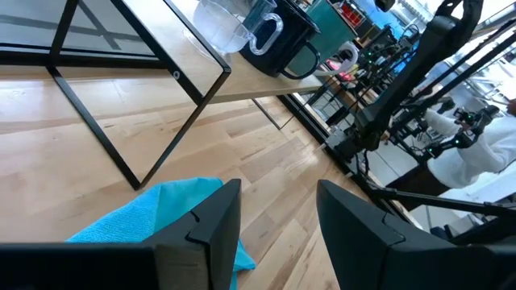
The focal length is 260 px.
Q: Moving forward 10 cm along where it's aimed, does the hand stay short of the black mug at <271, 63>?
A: Yep.
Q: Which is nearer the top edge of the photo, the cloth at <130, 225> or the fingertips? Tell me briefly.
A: The fingertips are nearer the top of the photo than the cloth at <130, 225>.
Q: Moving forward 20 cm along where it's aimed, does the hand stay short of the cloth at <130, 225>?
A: Nope.
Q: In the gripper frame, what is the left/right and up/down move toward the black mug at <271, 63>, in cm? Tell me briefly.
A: It's 0.5 cm to the right and 4.1 cm up.
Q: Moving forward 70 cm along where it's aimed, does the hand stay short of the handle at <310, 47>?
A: Nope.
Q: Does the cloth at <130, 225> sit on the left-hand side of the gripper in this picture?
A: Yep.
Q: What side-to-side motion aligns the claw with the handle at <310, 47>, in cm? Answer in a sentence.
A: The lateral offset of the handle at <310, 47> from the gripper fingertips is 6.3 cm to the right.
